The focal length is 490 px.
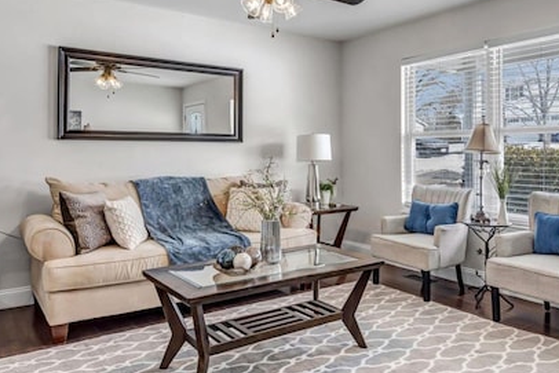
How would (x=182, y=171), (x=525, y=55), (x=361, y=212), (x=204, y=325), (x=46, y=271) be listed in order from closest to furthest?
(x=204, y=325), (x=46, y=271), (x=525, y=55), (x=182, y=171), (x=361, y=212)

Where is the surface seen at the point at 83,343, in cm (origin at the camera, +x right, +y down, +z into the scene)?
(-124, 98, 322)

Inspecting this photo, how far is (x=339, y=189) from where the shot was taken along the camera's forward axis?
5884mm

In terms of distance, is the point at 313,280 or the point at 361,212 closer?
the point at 313,280

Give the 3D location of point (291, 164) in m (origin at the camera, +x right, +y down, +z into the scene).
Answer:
(0.13, -0.25, 5.46)

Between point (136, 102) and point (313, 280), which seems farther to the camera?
point (136, 102)

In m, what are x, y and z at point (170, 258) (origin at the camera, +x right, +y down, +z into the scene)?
(-0.78, 0.50, 3.56)

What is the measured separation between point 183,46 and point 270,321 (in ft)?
9.41

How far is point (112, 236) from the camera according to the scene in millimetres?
3675

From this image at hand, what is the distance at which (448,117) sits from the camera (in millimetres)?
4706

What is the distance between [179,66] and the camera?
4588 mm

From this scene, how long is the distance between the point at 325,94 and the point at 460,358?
11.6 ft

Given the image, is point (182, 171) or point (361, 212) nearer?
point (182, 171)

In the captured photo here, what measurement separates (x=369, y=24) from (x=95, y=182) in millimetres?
3105

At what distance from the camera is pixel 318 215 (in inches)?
194

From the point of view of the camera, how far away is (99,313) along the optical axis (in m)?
3.36

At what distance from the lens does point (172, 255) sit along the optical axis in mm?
3570

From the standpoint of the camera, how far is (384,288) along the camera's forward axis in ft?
14.1

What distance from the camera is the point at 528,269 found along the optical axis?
320 cm

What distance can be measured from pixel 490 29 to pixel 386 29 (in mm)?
1277

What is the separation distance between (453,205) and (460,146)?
69 centimetres

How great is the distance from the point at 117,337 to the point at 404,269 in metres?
2.85

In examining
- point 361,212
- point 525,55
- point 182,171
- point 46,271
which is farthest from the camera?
point 361,212
